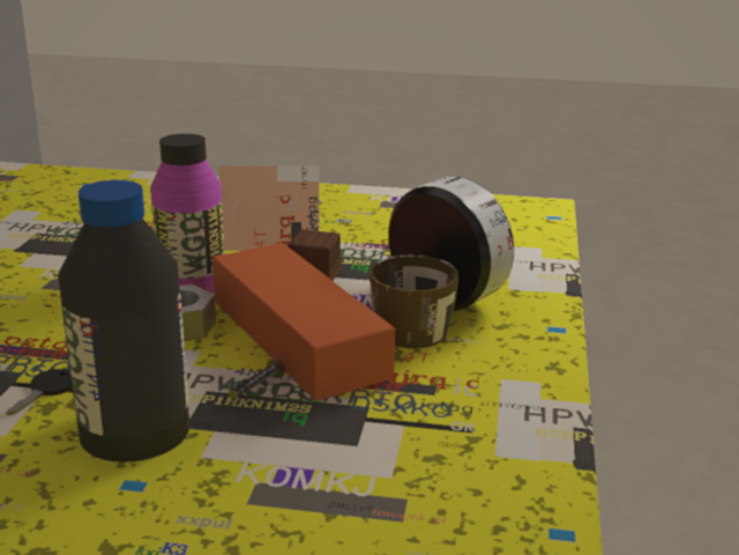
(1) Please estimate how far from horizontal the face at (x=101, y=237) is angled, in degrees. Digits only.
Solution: 59
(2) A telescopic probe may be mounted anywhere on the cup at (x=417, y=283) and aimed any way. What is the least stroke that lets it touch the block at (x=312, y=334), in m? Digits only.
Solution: 0.014
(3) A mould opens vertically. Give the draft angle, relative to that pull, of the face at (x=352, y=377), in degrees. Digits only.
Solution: 0
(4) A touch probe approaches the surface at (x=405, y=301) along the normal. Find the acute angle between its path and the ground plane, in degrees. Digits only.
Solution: 2
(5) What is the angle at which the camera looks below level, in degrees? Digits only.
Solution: 24
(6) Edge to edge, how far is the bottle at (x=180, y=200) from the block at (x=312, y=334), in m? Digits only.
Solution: 0.013
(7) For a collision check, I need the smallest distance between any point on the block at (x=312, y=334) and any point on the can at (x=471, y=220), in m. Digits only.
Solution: 0.058
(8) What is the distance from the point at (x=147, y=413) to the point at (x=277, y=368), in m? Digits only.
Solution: 0.101
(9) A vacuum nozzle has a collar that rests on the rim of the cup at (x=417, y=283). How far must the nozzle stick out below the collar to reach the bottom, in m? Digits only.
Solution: 0.036
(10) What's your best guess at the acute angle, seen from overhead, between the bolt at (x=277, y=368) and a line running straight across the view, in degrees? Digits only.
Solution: 54
